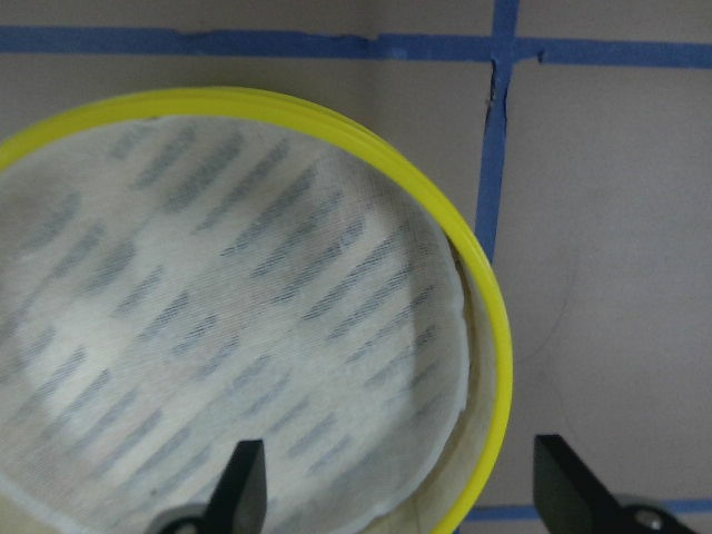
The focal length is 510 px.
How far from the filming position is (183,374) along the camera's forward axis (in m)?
0.22

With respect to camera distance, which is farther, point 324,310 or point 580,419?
point 580,419

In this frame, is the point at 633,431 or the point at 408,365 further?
the point at 633,431

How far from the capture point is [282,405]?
0.23m

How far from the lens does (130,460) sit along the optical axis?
0.762ft

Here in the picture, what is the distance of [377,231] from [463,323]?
5.3 cm

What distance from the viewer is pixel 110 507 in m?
0.24

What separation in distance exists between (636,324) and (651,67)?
118mm

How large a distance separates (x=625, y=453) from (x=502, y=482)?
0.222 feet

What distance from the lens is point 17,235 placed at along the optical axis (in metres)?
0.19

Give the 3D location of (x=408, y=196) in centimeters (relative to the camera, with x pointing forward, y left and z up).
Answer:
(19.5, -1.8, 2.6)

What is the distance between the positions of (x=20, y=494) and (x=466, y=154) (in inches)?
9.60

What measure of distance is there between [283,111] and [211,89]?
0.05m

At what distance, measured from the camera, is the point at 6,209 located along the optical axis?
187mm

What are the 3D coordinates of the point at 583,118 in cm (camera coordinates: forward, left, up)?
(21.7, -9.3, 6.1)

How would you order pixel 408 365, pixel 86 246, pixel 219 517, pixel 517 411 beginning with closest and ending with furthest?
1. pixel 219 517
2. pixel 86 246
3. pixel 408 365
4. pixel 517 411

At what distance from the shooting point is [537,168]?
0.731 ft

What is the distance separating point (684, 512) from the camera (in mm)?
291

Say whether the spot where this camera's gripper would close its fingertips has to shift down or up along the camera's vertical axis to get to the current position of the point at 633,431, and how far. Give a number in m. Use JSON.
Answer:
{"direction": "down", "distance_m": 0.028}

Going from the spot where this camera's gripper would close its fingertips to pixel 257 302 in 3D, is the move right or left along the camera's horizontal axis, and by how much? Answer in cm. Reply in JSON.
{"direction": "left", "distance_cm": 5.5}

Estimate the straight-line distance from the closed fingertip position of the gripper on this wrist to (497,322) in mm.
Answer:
67

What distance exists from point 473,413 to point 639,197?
0.397 feet

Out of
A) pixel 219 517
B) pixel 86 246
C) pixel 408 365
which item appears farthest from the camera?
pixel 408 365

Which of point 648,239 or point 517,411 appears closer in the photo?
point 648,239

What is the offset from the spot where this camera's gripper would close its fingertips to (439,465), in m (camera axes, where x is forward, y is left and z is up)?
(0.072, -0.024, -0.031)

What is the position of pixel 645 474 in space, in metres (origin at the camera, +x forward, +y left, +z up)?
(0.280, -0.155, -0.116)

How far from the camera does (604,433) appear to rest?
27.0 centimetres
